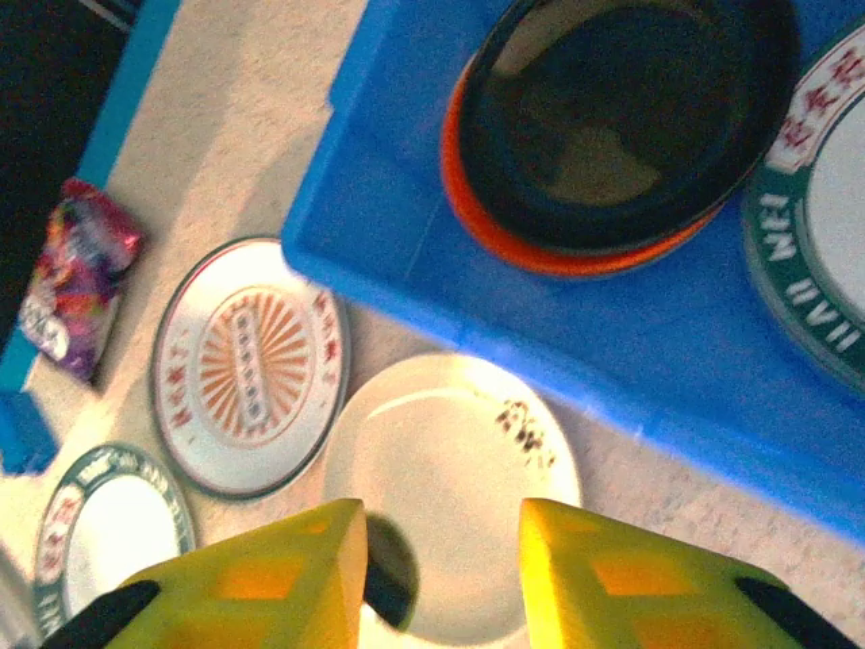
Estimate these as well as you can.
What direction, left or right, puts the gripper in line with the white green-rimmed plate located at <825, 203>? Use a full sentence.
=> To line up with the white green-rimmed plate located at <825, 203>, the gripper must shift right.
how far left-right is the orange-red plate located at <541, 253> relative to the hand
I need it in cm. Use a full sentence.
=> Compared with the fingertips, the orange-red plate located at <541, 253> sits off to the side by 4.8 cm to the right.
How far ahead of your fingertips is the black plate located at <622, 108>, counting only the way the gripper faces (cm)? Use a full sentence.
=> In the gripper's forward direction, the gap from the tips to the black plate located at <622, 108> measures 19.6 cm.
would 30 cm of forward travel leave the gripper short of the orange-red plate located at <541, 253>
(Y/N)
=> N
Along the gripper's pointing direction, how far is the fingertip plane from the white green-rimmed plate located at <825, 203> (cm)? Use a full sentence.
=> To be level with the white green-rimmed plate located at <825, 203>, the gripper must still advance 15.0 cm.
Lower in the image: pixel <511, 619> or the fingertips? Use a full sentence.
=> Pixel <511, 619> is lower in the image.
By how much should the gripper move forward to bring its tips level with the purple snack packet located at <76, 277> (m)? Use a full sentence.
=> Counting only the direction the gripper points, the purple snack packet located at <76, 277> is ahead of the jaw tips by 0.323 m.
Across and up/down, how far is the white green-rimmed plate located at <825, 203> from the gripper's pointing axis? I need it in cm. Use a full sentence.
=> The alignment correction needed for the white green-rimmed plate located at <825, 203> in the end effector's frame is 15.9 cm to the right and 2.3 cm up.
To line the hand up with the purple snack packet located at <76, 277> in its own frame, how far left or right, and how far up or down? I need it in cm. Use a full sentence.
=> To center the purple snack packet located at <76, 277> on the tool axis, the gripper moves 28.8 cm to the left and 7.5 cm down.
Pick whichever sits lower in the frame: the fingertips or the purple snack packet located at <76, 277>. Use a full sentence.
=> In the frame, the fingertips appear lower than the purple snack packet located at <76, 277>.
